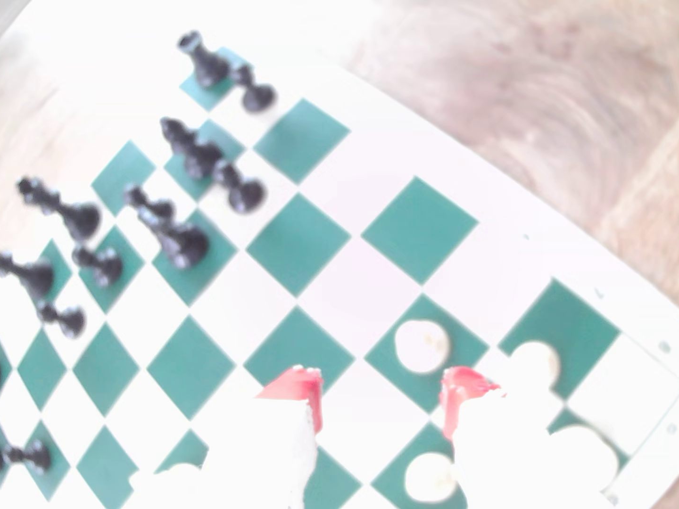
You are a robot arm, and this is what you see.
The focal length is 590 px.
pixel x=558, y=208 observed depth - 0.228 metres
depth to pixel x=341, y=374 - 0.231 metres
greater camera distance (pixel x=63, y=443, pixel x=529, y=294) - pixel x=63, y=443
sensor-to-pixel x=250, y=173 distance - 0.272 metres
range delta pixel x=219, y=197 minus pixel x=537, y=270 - 0.051 metres
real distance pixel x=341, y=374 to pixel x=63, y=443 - 0.161 metres
